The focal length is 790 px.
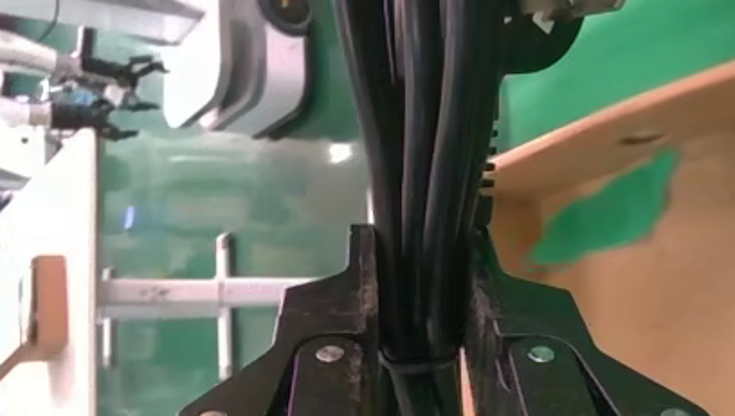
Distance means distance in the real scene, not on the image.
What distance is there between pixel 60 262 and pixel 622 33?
1.172 meters

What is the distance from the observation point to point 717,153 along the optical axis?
30.8 centimetres

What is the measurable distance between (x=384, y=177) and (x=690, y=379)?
22.4 cm

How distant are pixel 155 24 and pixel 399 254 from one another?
184.4 cm

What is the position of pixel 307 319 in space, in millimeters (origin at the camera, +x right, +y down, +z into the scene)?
(-10, 19, 132)

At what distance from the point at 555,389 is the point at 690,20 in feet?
0.839

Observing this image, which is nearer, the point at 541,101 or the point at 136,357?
the point at 541,101

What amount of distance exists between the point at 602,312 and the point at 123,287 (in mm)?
1095

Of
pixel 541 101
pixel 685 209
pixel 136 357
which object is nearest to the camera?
pixel 685 209

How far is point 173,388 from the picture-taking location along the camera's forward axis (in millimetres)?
2766

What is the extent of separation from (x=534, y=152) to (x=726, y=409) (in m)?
0.128

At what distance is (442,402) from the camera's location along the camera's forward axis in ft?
0.498

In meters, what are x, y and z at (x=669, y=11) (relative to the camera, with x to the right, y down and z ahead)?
(0.125, -0.081, 0.328)

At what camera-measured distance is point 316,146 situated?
6.545 ft

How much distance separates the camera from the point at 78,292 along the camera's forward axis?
1257mm

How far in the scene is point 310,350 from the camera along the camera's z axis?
0.404 ft

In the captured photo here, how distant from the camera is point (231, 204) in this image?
2.361 m

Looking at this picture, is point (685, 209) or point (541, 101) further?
point (541, 101)

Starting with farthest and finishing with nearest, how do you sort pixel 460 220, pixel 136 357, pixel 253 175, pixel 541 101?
pixel 136 357, pixel 253 175, pixel 541 101, pixel 460 220

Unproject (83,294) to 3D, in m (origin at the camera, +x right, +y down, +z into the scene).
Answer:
(-0.446, 0.137, 1.229)

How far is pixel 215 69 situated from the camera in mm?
1827

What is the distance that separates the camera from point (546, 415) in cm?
10.6

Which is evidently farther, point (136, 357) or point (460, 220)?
point (136, 357)
